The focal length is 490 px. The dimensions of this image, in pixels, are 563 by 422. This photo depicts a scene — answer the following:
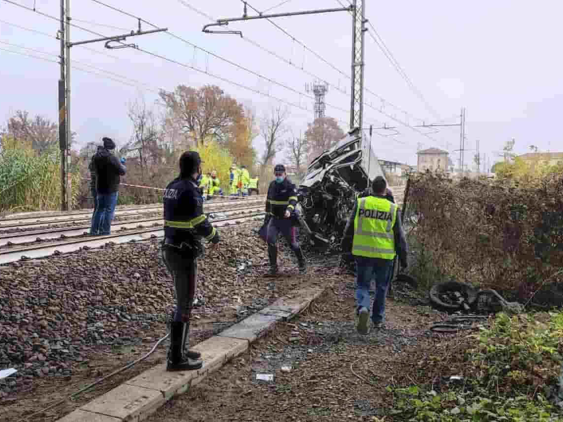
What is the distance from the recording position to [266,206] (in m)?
9.01

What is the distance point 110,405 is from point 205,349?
1.49 meters

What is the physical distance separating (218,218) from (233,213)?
1959 mm

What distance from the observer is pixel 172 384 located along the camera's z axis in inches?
165

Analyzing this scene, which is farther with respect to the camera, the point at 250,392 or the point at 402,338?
the point at 402,338

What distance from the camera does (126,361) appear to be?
5.03m

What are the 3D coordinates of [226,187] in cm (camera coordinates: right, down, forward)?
(-401, -171, 3586)

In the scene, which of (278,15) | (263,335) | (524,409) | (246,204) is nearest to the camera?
(524,409)

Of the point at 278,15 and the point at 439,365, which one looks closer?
the point at 439,365

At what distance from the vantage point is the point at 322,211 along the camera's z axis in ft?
34.5

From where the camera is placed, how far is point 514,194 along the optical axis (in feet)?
25.2

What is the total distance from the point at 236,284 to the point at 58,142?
42.7 ft

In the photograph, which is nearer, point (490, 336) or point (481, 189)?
point (490, 336)

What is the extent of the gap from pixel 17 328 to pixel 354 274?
571 cm

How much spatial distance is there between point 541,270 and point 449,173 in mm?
2090

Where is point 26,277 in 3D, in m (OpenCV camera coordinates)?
(-3.26, 0.85, 6.28)

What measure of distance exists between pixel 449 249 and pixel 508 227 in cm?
99

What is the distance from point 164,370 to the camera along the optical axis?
4.52 m

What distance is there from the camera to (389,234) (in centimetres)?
616

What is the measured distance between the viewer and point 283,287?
8.31m

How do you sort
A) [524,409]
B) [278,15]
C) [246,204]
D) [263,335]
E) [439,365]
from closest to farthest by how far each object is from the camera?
[524,409] → [439,365] → [263,335] → [278,15] → [246,204]

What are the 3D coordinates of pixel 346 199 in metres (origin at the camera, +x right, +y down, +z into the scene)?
(1.37, -0.24, 10.41)

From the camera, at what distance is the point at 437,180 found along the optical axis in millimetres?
8284
